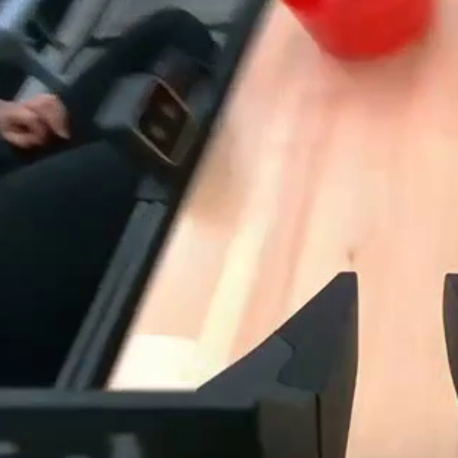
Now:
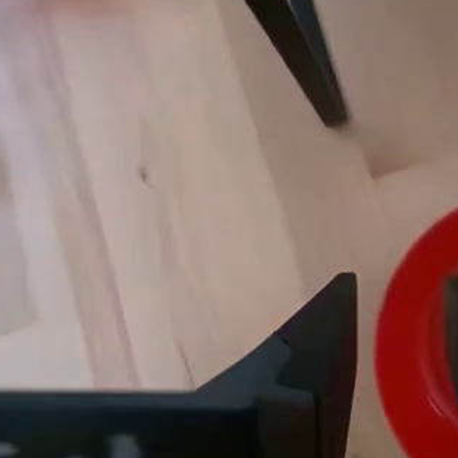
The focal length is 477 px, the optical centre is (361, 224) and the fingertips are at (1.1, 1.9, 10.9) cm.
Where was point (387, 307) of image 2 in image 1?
out of view
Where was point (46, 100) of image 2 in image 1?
[303, 164]
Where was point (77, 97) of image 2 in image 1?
[328, 173]
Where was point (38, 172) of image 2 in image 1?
[266, 218]
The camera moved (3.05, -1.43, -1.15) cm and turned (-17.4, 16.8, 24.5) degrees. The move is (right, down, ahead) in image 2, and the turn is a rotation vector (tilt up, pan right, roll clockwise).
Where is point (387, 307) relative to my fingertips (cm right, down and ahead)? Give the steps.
Same point in image 1: out of view, so can't triangulate
Estimated depth ≈ 18.4 cm
Right of the camera = (x − centre x) × depth / focal length = (387 − 361) × 18.4 / 477 = 1.0 cm
Down from the camera = (y − centre y) × depth / focal length = (307 − 224) × 18.4 / 477 = 3.2 cm
From the fingertips = (right, down, depth) − fingertips = (1.0, 3.2, 18.4) − (1.1, 1.9, 10.9) = (-0.1, 1.3, 7.5) cm
Would the fingertips close on that exact spot? no
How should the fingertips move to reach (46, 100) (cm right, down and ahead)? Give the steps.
Same point in image 1: (303, 164)
Lens distortion: small, but the point shifts too little to triangulate reliably
Estimated depth ≈ 27.2 cm
Right of the camera ≈ -18.2 cm
Down from the camera ≈ -7.2 cm
From the fingertips = (right, down, depth) − fingertips = (-18.2, -7.2, 27.2) − (1.1, 1.9, 10.9) = (-19.3, -9.1, 16.3) cm
Would the fingertips close on that exact spot? no
